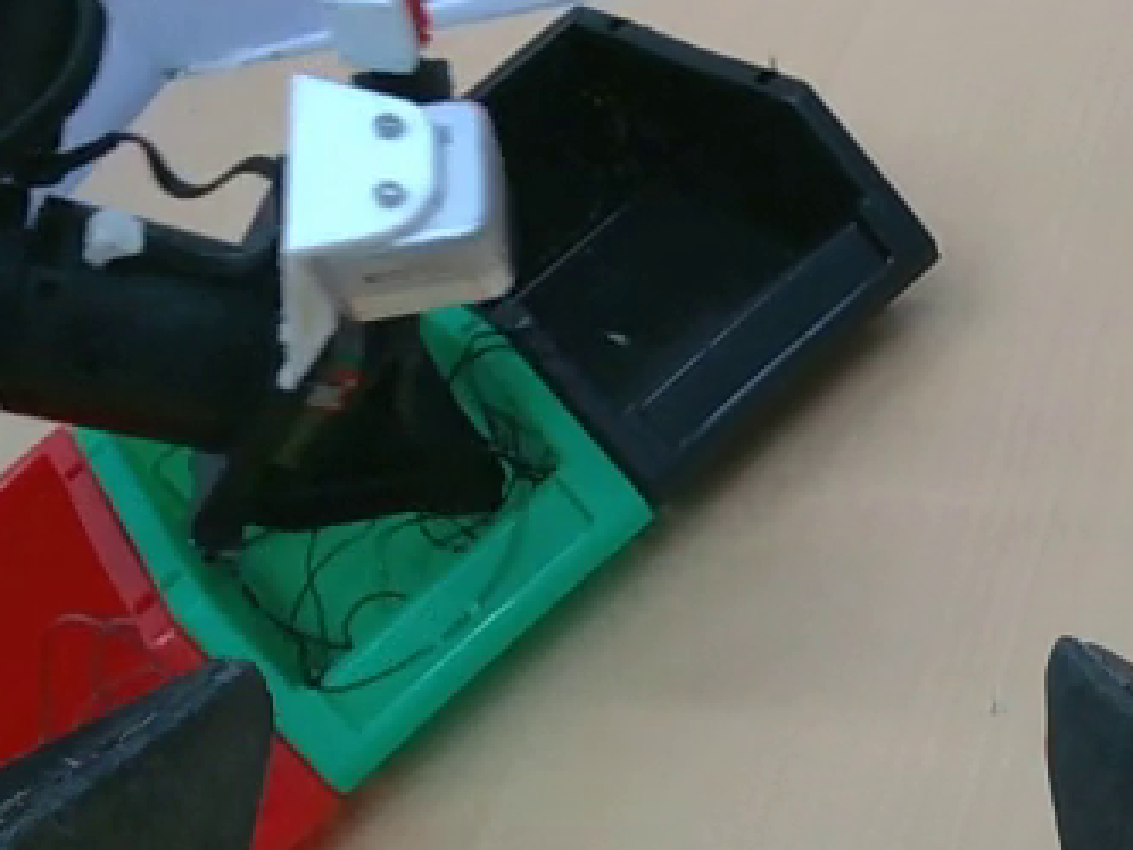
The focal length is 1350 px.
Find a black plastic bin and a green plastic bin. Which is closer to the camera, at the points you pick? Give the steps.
Black plastic bin: at (704, 227), depth ≈ 52.0 cm
Green plastic bin: at (370, 619), depth ≈ 41.0 cm
Comparison: 41.0 < 52.0
Answer: green plastic bin
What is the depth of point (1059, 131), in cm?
47.4
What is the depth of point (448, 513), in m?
0.40
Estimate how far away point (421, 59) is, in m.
0.31
